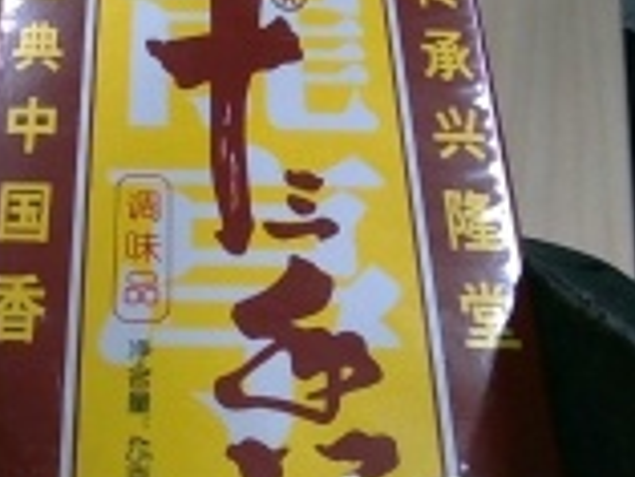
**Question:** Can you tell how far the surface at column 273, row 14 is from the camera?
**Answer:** About 101 mm

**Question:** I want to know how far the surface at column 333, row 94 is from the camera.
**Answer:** About 98 mm

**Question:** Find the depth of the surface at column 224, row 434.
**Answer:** About 81 mm

